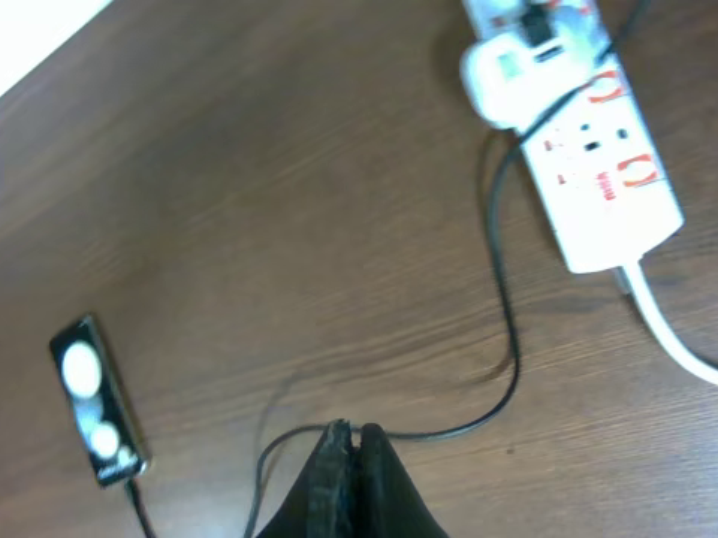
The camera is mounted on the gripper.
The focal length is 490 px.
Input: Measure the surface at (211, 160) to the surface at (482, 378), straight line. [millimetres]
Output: 297 millimetres
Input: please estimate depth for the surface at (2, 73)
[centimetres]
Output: 52.2 centimetres
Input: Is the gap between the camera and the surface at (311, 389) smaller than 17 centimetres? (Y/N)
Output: N
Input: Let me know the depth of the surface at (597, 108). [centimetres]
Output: 28.9 centimetres
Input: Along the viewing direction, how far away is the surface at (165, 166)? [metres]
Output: 0.459 metres
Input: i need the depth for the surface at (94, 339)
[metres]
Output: 0.486 metres
